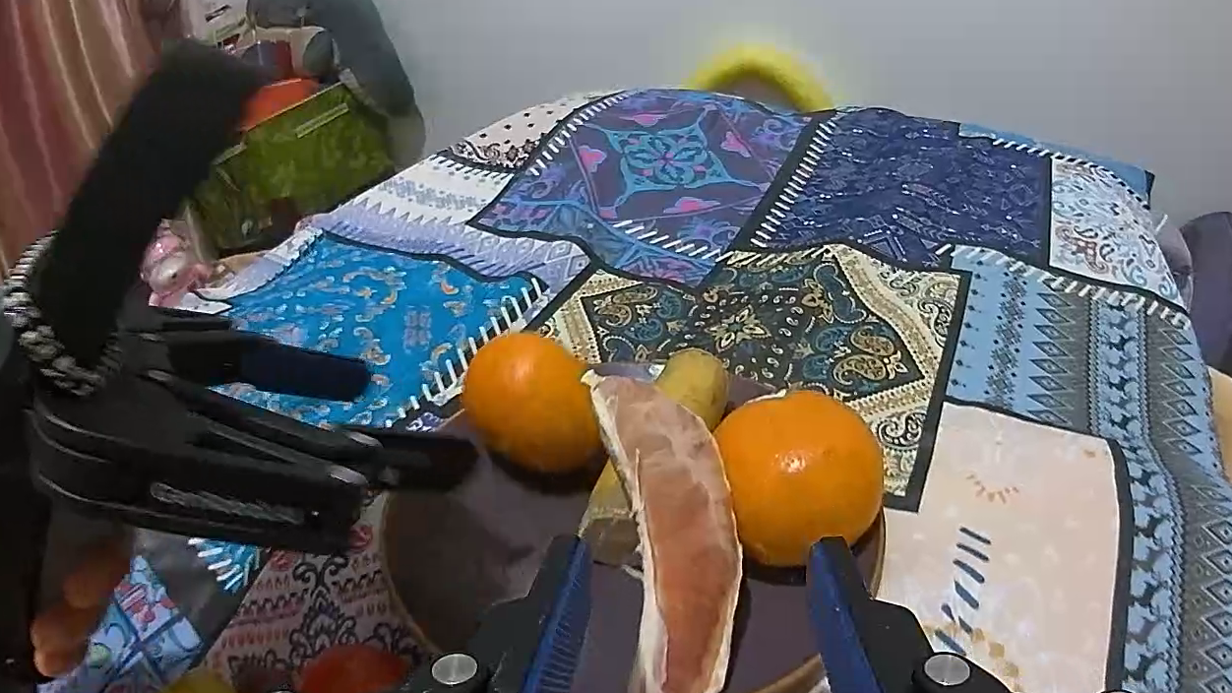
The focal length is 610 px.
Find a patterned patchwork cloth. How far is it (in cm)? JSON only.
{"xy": [977, 285], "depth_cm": 33.4}
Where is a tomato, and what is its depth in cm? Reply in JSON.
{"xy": [348, 672], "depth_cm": 15.6}
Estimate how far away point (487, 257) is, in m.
0.402
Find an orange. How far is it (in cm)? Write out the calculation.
Pixel: (802, 463)
Endpoints: (732, 493), (881, 457)
Span in pixels = √((881 - 732)² + (493 - 457)²) = 153 px
Physical span ≈ 5.2 cm
Distance = focal length · physical span / span in pixels = 610 · 5.2 / 153 = 20.7 cm
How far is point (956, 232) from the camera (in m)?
0.371
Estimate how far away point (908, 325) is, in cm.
31.7
